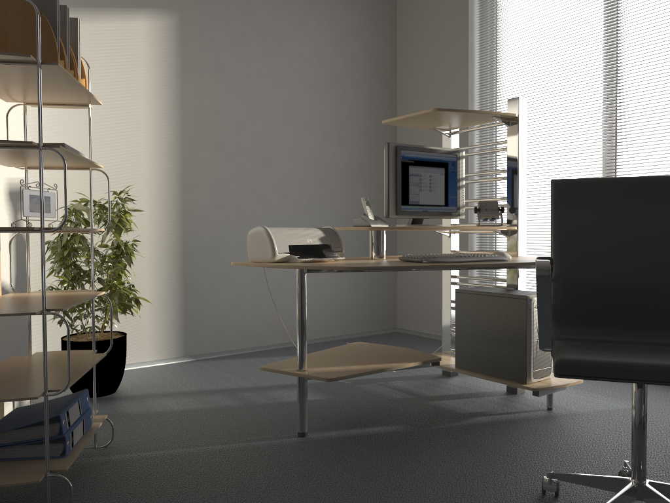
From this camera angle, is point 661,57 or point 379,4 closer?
point 661,57

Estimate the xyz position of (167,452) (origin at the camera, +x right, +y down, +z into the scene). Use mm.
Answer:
(-659, 790, 2287)

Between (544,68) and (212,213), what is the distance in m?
2.54

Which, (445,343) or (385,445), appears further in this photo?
(445,343)

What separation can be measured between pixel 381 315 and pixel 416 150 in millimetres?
2290

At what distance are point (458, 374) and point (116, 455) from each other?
2019 millimetres

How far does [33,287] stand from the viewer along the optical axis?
11.1 feet

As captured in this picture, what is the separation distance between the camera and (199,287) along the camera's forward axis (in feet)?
13.1

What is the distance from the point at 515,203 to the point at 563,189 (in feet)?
3.41

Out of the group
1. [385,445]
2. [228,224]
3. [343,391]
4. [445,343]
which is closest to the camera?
[385,445]

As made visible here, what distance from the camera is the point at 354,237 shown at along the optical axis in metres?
4.78

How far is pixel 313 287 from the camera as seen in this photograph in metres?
4.55

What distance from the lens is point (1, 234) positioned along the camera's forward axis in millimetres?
2357

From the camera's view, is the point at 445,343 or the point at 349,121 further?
the point at 349,121

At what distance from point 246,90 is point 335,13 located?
1.08 meters

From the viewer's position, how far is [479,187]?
449 cm

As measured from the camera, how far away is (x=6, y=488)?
6.44ft

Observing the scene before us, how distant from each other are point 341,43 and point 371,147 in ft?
2.83

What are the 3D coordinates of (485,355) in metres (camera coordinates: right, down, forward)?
(0.76, 0.53, 2.94)

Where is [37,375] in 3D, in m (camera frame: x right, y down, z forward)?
(-1.00, 0.42, 1.96)

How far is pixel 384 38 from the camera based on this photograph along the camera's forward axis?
4.93 meters

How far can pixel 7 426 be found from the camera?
1.91 meters

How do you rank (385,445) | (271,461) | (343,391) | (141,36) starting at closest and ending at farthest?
1. (271,461)
2. (385,445)
3. (343,391)
4. (141,36)
